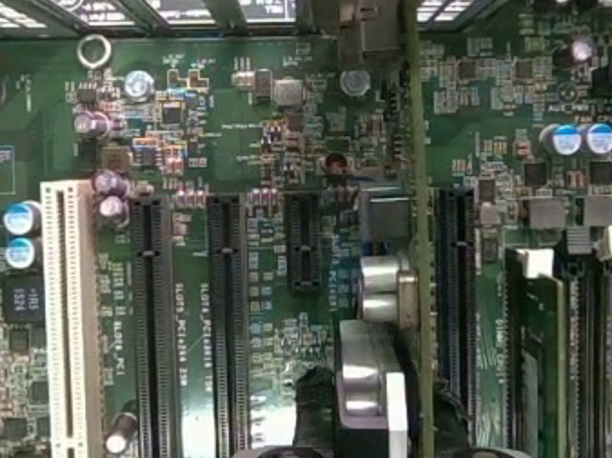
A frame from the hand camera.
Prompt: the depth at the spot at pixel [473, 162] (centimetres)?
Response: 19.5 cm

Prompt: the depth at the green motherboard at [209, 119] (centimetres)?
Response: 19.3 cm

Prompt: the depth at the spot at pixel [451, 159] (centimetres)?
Response: 19.4 cm

Prompt: the depth at the spot at pixel [40, 73] (centimetres)?
Response: 19.1 cm

Prompt: the depth at the spot at pixel [4, 75] (centimetres)?
Response: 19.1 cm

